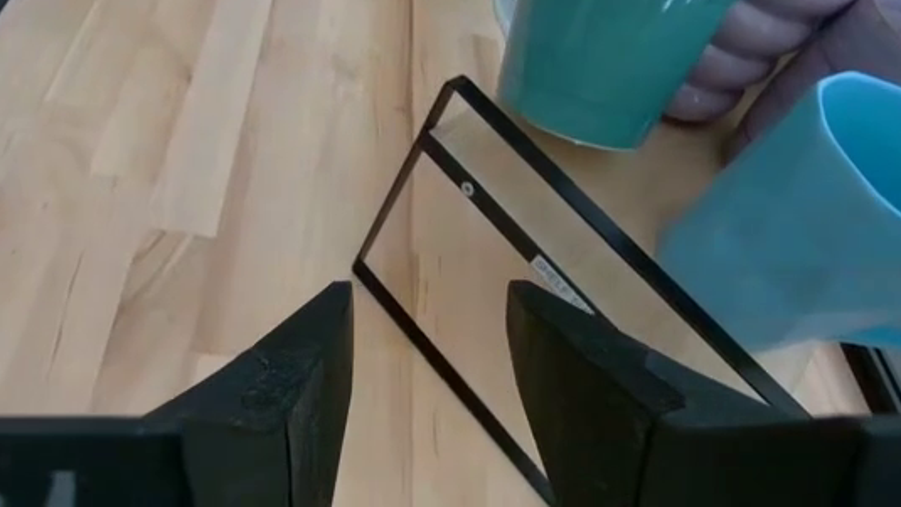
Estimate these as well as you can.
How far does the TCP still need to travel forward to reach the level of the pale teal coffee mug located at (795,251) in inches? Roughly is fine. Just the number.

3

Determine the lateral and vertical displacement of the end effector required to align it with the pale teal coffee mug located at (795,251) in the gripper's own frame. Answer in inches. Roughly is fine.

right: 5 and down: 1

